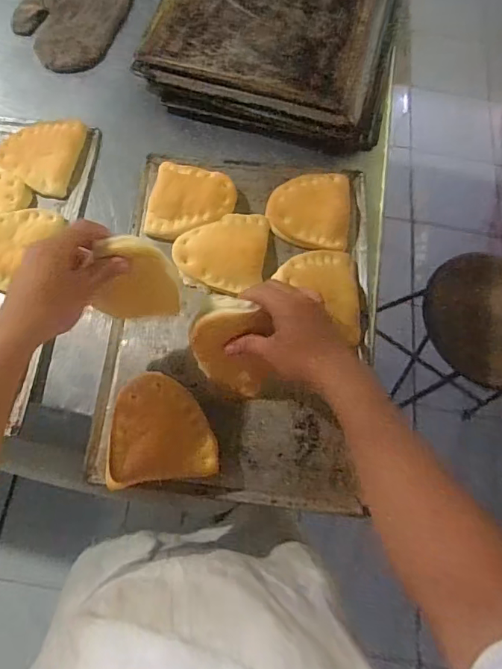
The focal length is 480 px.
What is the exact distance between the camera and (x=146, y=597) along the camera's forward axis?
40.8 centimetres

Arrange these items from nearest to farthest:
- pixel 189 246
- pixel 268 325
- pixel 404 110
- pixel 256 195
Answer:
1. pixel 268 325
2. pixel 189 246
3. pixel 256 195
4. pixel 404 110

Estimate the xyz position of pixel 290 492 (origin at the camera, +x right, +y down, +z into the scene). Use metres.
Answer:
(0.041, 0.170, 0.582)

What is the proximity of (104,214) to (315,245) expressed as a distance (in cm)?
30.3

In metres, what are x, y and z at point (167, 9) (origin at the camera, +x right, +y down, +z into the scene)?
(-0.133, -0.524, 0.684)

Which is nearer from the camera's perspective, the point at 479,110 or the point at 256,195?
the point at 256,195

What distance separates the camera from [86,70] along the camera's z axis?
2.327 ft

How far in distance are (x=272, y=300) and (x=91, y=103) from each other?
47.6 cm

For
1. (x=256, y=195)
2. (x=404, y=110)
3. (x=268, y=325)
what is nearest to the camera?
(x=268, y=325)

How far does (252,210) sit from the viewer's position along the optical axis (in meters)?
0.69

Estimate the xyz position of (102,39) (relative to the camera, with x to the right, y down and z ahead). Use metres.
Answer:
(-0.253, -0.506, 0.724)

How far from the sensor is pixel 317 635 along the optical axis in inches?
15.01

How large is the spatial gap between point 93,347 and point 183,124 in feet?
1.21

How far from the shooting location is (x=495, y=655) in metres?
0.36

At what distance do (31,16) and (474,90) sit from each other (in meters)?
1.86

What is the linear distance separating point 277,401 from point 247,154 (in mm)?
373

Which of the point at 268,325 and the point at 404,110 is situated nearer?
the point at 268,325

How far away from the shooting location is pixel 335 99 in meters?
0.66

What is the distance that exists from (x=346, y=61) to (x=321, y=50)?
0.156ft

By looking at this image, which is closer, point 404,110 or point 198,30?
point 198,30

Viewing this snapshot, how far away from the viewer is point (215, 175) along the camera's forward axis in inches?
25.48

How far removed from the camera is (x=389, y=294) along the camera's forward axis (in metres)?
1.69

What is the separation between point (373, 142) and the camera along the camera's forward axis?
0.71m
